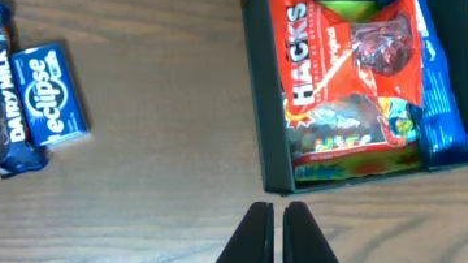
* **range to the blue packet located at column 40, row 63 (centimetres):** 33.8
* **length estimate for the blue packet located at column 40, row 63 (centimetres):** 8.0
